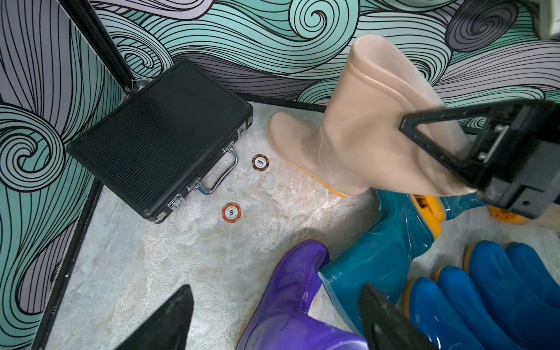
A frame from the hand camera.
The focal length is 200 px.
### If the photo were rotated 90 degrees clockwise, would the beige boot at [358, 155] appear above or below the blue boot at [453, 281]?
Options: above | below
above

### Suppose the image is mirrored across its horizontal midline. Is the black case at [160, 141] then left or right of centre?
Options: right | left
left

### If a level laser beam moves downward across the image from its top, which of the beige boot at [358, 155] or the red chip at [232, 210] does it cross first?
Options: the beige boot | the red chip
the beige boot

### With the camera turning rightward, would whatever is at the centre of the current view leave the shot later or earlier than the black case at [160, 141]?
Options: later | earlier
later

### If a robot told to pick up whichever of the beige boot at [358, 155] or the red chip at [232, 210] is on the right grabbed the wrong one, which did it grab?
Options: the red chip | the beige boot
the red chip

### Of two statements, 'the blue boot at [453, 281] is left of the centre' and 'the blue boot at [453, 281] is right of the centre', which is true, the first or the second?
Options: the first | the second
the second

